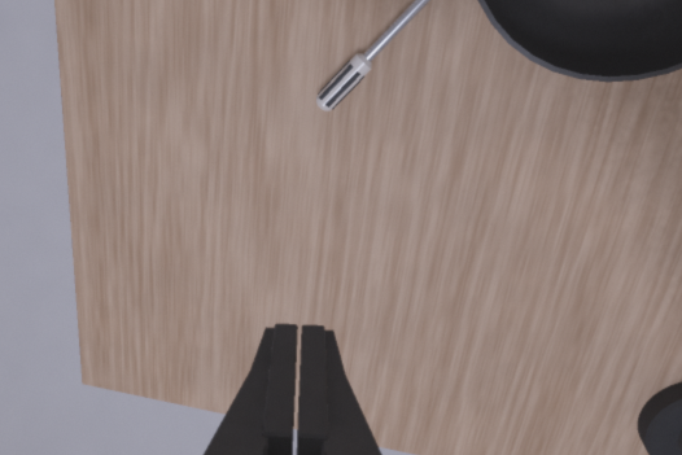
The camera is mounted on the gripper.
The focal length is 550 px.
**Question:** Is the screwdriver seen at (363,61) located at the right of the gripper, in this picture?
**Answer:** yes

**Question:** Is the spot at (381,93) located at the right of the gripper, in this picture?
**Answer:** yes

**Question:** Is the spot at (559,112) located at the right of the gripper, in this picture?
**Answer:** yes

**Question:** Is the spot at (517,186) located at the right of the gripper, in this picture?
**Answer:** yes

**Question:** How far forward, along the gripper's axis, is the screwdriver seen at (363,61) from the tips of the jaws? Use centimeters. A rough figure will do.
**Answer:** Something like 29 centimeters.

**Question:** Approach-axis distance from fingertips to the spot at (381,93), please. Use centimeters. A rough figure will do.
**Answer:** That'd be 30 centimeters.

